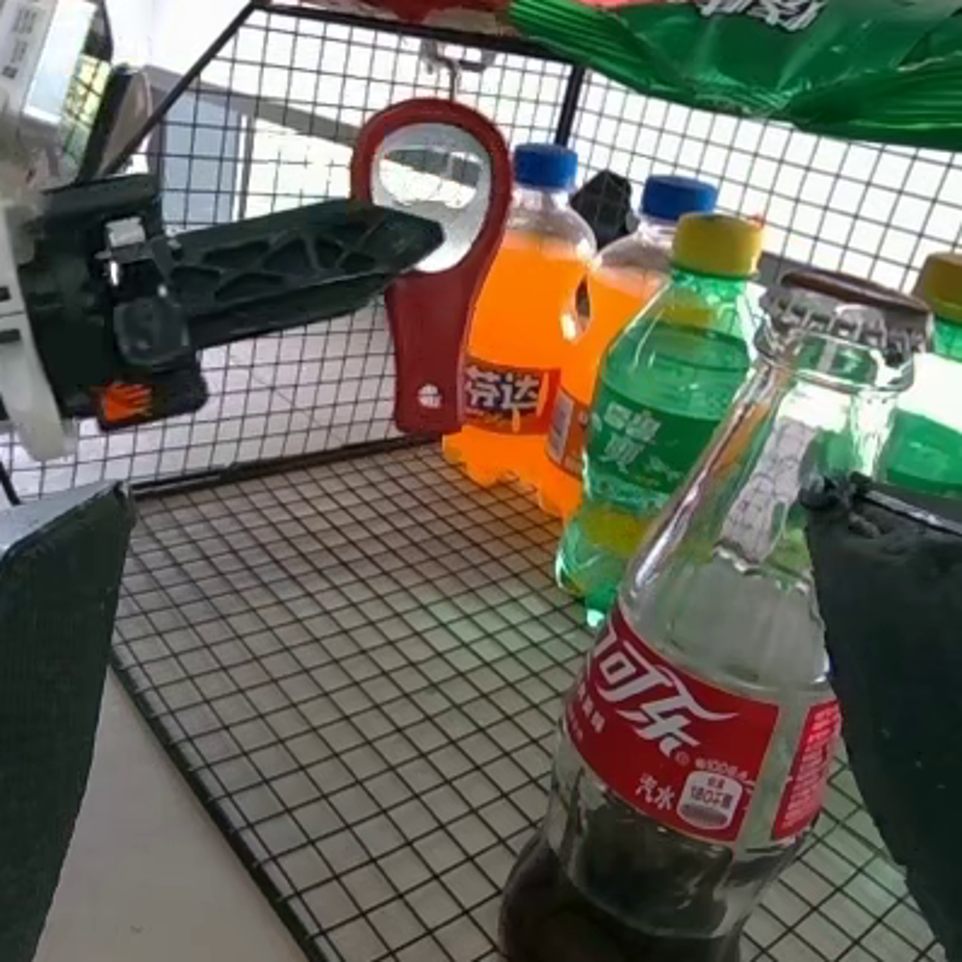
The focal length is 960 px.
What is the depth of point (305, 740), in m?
0.295
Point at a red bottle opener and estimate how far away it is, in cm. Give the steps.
Pixel: (450, 158)
Endpoints: (431, 100), (431, 433)
Apparent span = 433 − 100 = 333 px
Actual span ≈ 10.0 cm
Distance from the camera = focal length × actual span / apparent span = 960 × 10.0 / 333 = 28.8 cm
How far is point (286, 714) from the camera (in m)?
0.304
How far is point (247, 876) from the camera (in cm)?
25.0
